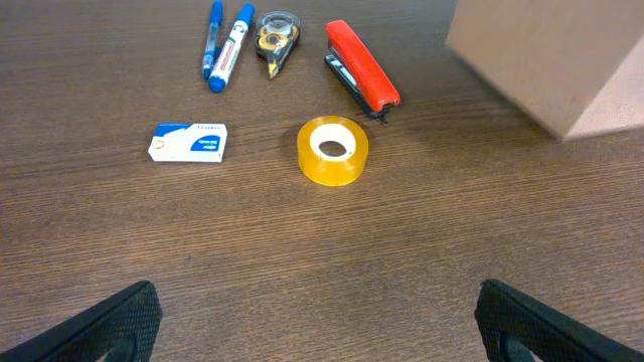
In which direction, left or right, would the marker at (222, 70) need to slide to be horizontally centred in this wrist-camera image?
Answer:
right
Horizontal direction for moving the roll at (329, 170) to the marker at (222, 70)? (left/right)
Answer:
left
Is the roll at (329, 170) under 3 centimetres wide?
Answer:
no
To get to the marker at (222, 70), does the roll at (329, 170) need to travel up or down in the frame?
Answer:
up
